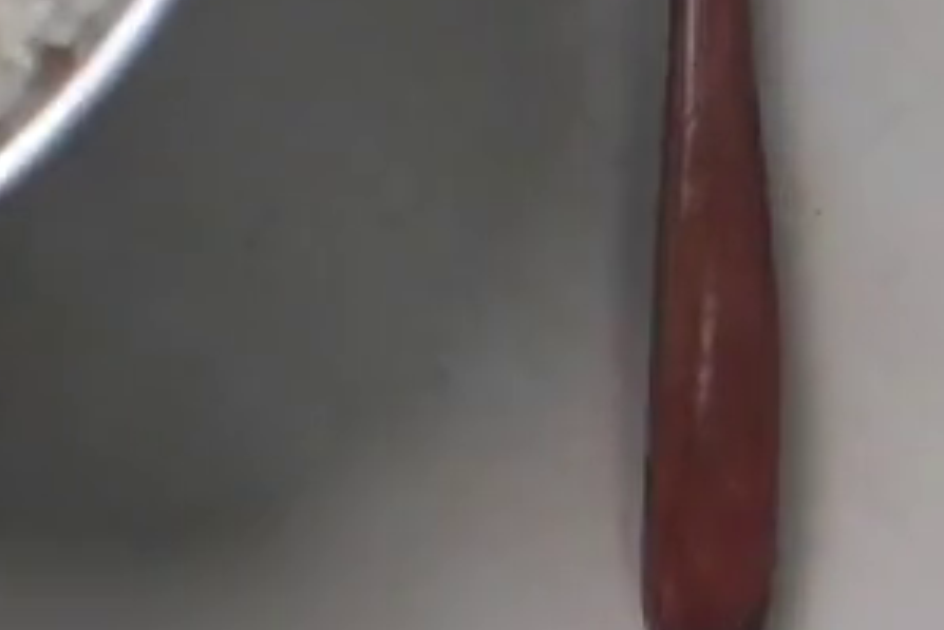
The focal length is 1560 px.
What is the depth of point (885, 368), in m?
0.192
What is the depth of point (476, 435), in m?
0.184
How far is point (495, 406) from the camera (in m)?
0.184
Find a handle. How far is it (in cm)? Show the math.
Position in the image: (714, 384)
Edge pixels: (661, 253), (772, 257)
Size in pixels = sqrt((772 - 661)**2 + (257 - 253)**2) = 111 px
Physical size ~ 1.3 cm
Distance from the camera = focal length * physical size / size in pixels = 1560 * 1.3 / 111 = 18.3 cm
